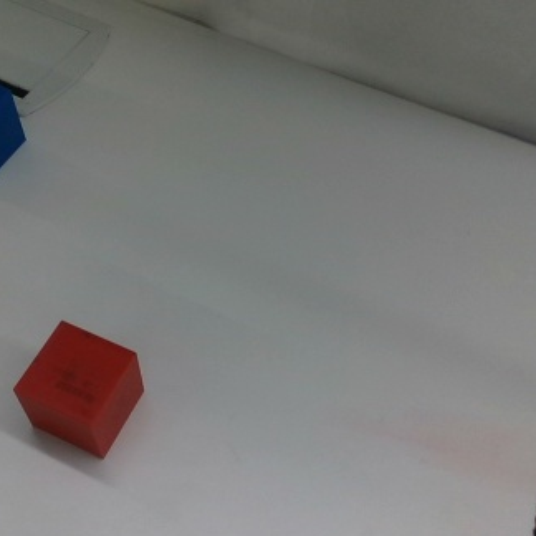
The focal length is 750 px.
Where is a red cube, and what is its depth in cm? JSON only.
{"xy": [80, 387], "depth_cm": 39.8}
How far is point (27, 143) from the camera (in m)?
0.564
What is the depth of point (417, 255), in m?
0.509
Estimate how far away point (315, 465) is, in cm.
43.3
